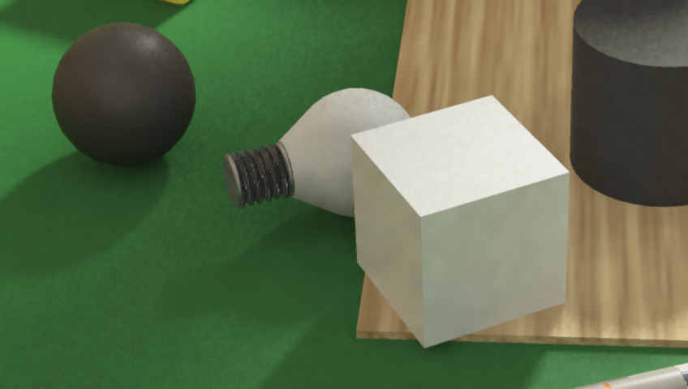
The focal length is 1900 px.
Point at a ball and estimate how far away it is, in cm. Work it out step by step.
Position in the image: (123, 94)
Edges: (52, 94), (195, 94)
Size in the image = 195 − 52 = 143 px
Physical size ≈ 4.4 cm
Depth = focal length × physical size ÷ size in the image = 1900 × 4.4 ÷ 143 = 58.5 cm
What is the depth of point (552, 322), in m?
0.526
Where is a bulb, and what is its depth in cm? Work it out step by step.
Position in the image: (311, 154)
Edges: (298, 121), (354, 217)
Size in the image = √((354 − 298)² + (217 − 121)²) = 111 px
Physical size ≈ 3.3 cm
Depth = focal length × physical size ÷ size in the image = 1900 × 3.3 ÷ 111 = 56.5 cm
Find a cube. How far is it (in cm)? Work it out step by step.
Position in the image: (460, 219)
Edges: (433, 111), (493, 325)
Size in the image = √((493 − 433)² + (325 − 111)²) = 222 px
Physical size ≈ 6.2 cm
Depth = focal length × physical size ÷ size in the image = 1900 × 6.2 ÷ 222 = 53.1 cm
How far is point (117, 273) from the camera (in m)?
0.558
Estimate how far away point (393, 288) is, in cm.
52.9
